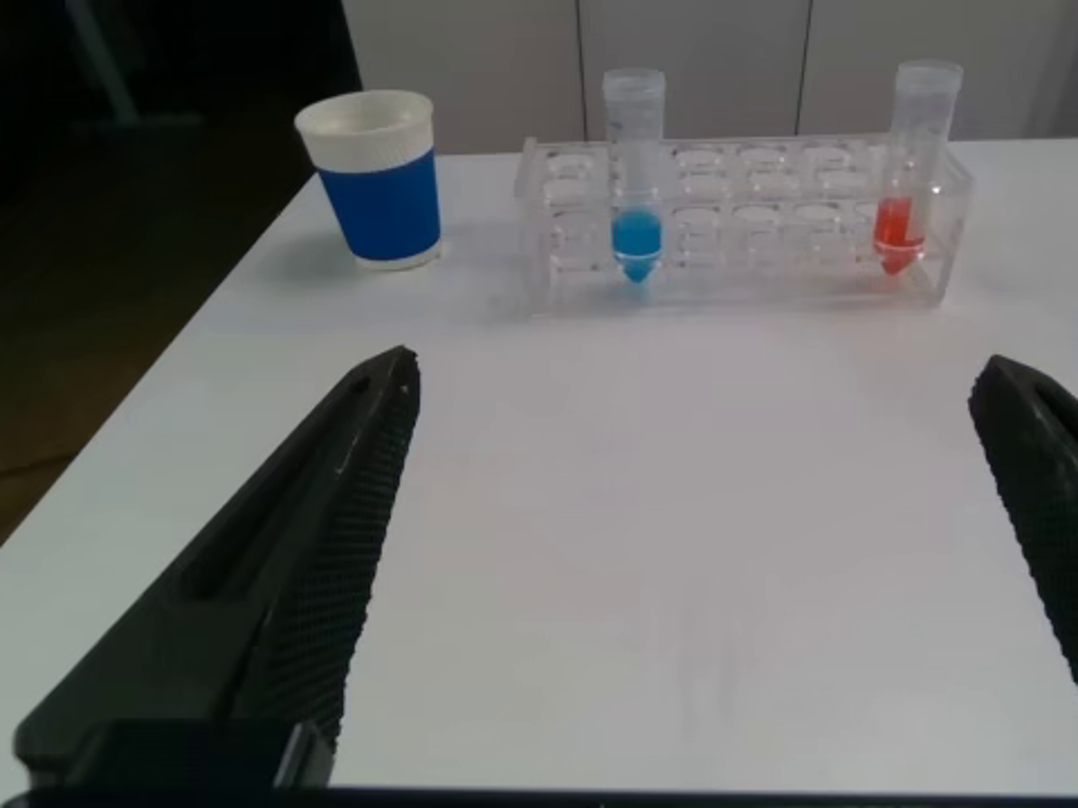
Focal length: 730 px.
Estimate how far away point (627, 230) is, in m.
0.397
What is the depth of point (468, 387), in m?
0.371
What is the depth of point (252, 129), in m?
2.857
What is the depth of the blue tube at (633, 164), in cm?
37.7
